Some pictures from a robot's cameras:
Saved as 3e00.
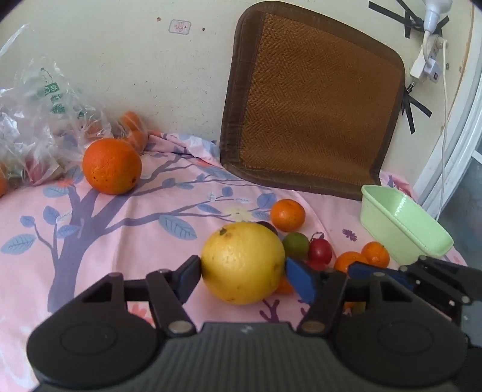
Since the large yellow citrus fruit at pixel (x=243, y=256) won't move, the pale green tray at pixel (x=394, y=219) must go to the left in the image to meet it.
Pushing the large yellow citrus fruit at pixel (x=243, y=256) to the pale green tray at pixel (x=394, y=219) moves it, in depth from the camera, farther
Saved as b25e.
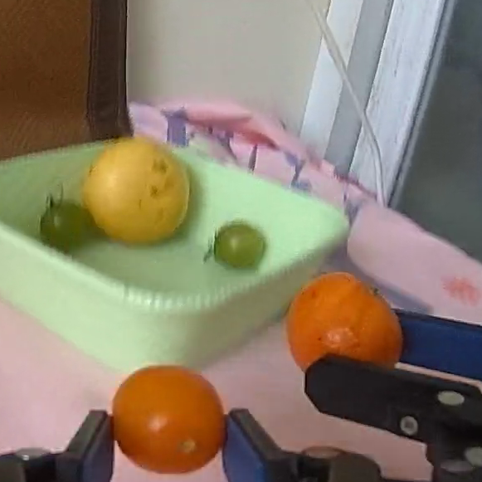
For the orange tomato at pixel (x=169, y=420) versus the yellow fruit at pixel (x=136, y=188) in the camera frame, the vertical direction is down.
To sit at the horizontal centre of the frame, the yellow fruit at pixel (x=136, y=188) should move right.
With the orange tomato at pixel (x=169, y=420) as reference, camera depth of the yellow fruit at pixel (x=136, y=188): farther.
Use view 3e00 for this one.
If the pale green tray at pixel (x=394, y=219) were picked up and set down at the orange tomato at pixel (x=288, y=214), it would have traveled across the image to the left.
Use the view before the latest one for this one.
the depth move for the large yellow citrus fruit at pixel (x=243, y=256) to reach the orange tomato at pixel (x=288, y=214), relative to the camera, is farther
